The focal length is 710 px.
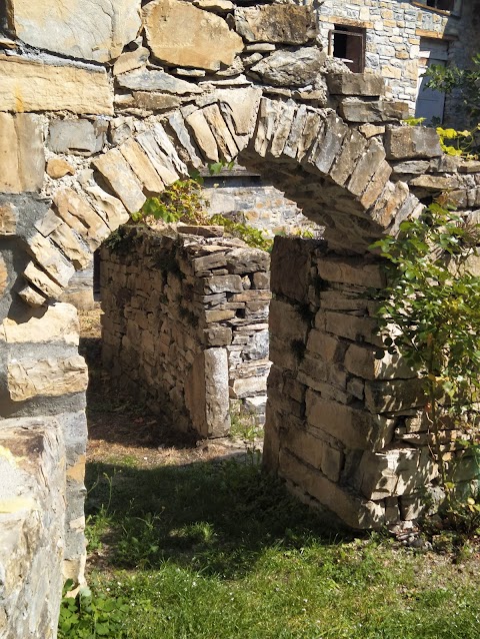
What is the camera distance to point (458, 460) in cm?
439

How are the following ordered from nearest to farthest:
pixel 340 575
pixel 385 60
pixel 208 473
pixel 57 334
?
pixel 57 334, pixel 340 575, pixel 208 473, pixel 385 60

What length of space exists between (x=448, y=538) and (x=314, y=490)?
89cm

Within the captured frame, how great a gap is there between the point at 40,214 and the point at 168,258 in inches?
160

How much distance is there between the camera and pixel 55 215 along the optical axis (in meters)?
3.11

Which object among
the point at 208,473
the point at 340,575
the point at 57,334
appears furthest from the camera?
the point at 208,473

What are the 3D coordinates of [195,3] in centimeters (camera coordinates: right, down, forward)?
(-21, -153, 341)

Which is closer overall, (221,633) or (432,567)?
(221,633)

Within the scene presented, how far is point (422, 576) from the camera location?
155 inches

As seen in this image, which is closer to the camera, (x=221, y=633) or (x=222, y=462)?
(x=221, y=633)

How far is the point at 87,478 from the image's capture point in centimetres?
550

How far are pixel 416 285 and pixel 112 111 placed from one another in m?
1.82

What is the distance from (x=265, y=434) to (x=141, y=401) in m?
3.00

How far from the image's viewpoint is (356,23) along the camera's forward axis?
13039mm

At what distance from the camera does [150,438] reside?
22.6ft

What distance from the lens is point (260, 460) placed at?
18.9 feet

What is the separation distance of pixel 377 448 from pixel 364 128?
73.1 inches

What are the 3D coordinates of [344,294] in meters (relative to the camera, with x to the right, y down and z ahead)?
(0.66, -0.16, 4.43)

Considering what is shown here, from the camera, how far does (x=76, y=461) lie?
3332mm

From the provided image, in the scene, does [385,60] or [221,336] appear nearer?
[221,336]

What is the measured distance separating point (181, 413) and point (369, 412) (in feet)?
10.2

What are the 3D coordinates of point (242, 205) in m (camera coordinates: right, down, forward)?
(0.04, -1.85, 11.43)

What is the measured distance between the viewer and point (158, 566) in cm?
405
